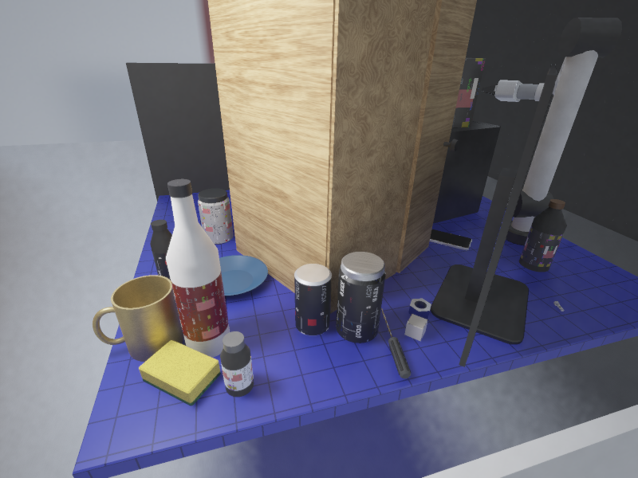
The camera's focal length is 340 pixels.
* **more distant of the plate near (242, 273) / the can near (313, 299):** the plate
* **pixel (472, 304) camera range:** 704 mm
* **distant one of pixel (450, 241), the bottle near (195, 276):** pixel (450, 241)
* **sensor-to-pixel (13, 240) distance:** 2143 mm
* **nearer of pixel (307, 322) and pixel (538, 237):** pixel (307, 322)
